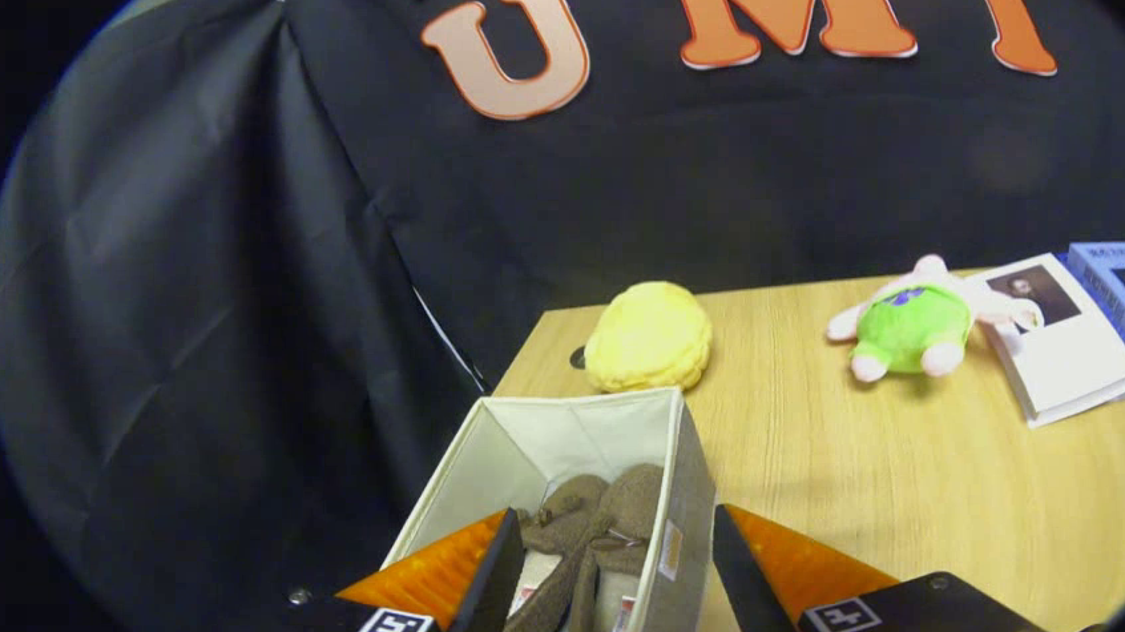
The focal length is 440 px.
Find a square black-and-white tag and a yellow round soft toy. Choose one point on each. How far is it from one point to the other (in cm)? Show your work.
Square black-and-white tag: at (396, 627), depth ≈ 6.6 cm
Yellow round soft toy: at (650, 341), depth ≈ 49.5 cm
Difference in the image plane ≈ 11.2 cm
Depth difference = 49.5 - 6.6 = 42.9 cm
Straight-line distance = √(difference in the image plane² + depth difference²) = √(11.2² + 42.9²) = 44.3 cm
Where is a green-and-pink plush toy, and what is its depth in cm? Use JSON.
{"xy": [911, 325], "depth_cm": 37.1}
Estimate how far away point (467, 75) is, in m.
0.604
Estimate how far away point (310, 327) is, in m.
0.664
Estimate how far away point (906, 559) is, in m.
0.271
